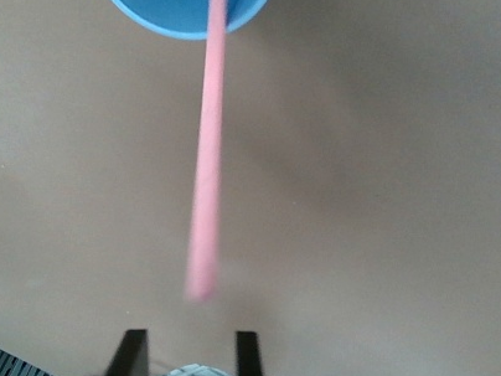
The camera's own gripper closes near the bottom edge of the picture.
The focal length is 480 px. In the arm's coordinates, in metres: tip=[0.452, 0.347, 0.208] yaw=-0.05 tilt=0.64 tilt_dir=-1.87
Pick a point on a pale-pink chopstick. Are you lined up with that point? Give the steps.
Pale-pink chopstick: pixel (203, 237)
Spot straight below the gripper: (263, 63)
Offset right in the picture ≈ -0.002 m
Offset up in the picture ≈ 0.025 m (as if seen from straight overhead; perspective puts the point's pixel below the landing spot)
Picture right, in the arm's axes = (cos(yaw), sin(yaw)) = (cos(-0.05), sin(-0.05)) = (0.999, -0.050)
Picture up, in the arm's axes = (-sin(yaw), cos(yaw)) = (0.050, 0.999)
Move = offset right × picture right + offset up × picture up = -0.002 × (0.999, -0.050) + 0.025 × (0.050, 0.999) = (-0.001, 0.025) m
Goal = tip + move = (0.452, 0.347) + (-0.001, 0.025) = (0.451, 0.372) m
Distance to move = √((-0.001)² + 0.025²) = 0.025 m
Lined up (within 0.02 m)? 0.025 ≥ 0.02, so no
